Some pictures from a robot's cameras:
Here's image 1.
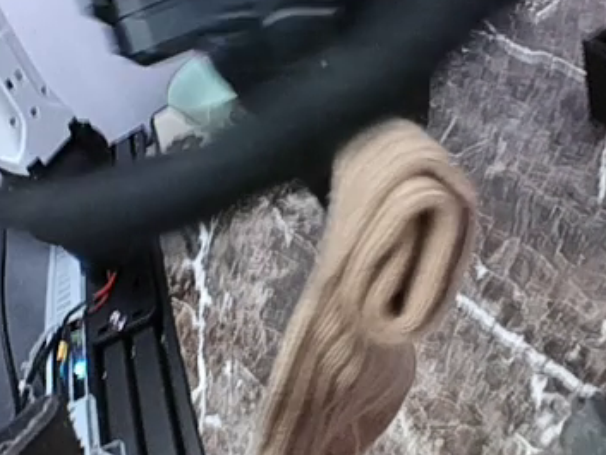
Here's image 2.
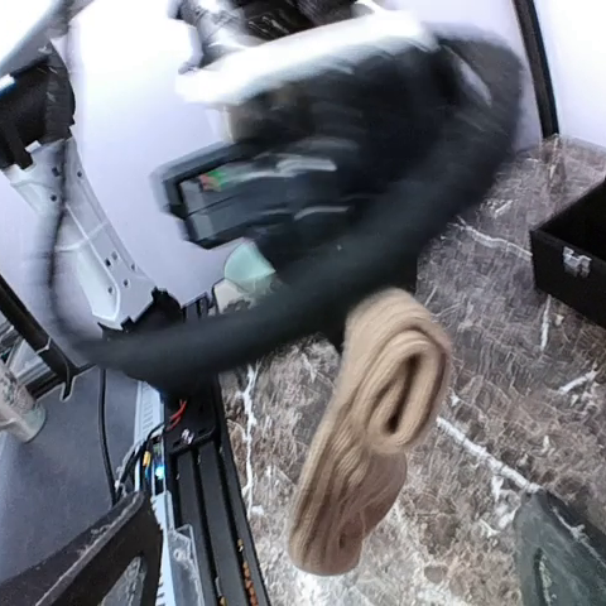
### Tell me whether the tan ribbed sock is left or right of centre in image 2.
right

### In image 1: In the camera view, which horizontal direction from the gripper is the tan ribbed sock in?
right

